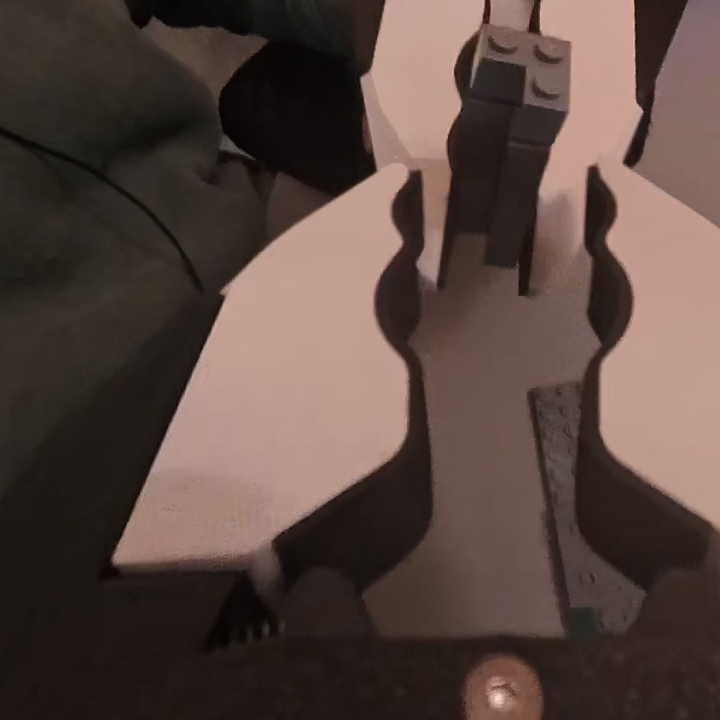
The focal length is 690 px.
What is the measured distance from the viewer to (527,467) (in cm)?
27.0

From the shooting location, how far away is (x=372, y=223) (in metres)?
0.11

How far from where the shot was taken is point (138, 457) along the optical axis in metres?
0.08

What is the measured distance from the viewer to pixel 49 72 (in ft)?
0.80

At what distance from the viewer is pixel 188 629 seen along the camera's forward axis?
67mm

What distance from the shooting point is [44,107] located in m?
0.24

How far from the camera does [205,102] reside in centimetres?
33.6

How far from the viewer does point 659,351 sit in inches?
3.15
